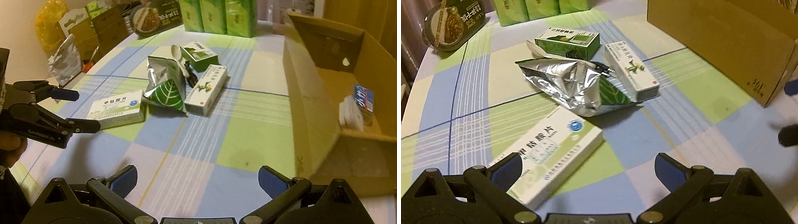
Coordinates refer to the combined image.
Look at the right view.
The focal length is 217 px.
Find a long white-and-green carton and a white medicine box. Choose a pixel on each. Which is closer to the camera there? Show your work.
Long white-and-green carton: pixel (634, 69), depth ≈ 32.3 cm
White medicine box: pixel (550, 159), depth ≈ 22.6 cm
Depths: 22.6 < 32.3
Closer to the camera: white medicine box
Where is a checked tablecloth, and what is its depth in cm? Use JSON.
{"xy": [665, 127], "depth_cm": 27.5}
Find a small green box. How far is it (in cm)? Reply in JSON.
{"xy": [569, 43], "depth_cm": 37.7}
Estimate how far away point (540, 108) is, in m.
0.317
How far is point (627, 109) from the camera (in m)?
0.303
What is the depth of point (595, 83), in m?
0.279
